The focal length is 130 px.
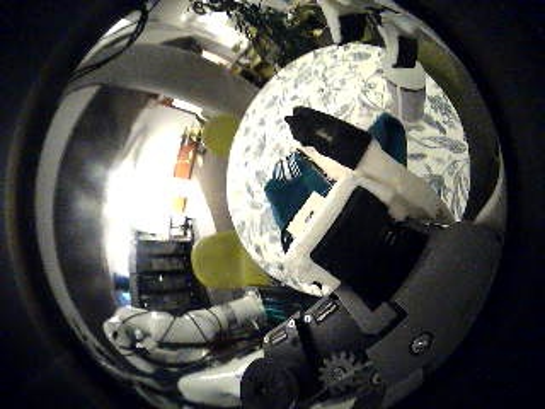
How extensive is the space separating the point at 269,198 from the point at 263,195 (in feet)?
0.35

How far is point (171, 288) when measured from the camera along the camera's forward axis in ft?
7.70

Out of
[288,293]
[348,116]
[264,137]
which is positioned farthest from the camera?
[264,137]

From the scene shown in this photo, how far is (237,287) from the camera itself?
2.991 ft

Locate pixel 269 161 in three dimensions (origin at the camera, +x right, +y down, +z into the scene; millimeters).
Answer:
(-3, -145, 453)

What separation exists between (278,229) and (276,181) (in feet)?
0.47

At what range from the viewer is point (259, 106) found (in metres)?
0.57

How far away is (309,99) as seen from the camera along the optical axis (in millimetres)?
358

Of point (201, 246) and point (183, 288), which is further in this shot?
point (183, 288)

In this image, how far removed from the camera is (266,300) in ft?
1.49

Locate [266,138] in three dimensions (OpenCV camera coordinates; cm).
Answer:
(-1.7, -25.1, 48.8)

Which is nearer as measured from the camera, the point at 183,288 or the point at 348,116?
the point at 348,116

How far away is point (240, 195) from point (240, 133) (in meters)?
0.36

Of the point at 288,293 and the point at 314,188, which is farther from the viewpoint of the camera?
the point at 288,293

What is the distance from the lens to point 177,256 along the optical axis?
9.984ft

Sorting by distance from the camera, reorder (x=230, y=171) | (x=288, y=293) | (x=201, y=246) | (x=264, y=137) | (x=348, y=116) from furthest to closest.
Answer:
(x=201, y=246) → (x=230, y=171) → (x=264, y=137) → (x=288, y=293) → (x=348, y=116)

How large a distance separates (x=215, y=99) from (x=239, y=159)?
4.186ft

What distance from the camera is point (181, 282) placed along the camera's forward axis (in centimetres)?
266.7

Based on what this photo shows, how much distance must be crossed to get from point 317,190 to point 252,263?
0.95 m

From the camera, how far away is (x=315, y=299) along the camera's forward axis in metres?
0.32

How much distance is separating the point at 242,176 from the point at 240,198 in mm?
101

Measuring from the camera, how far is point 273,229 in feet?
1.31

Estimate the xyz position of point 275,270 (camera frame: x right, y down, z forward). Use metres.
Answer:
(0.013, 0.213, 0.371)
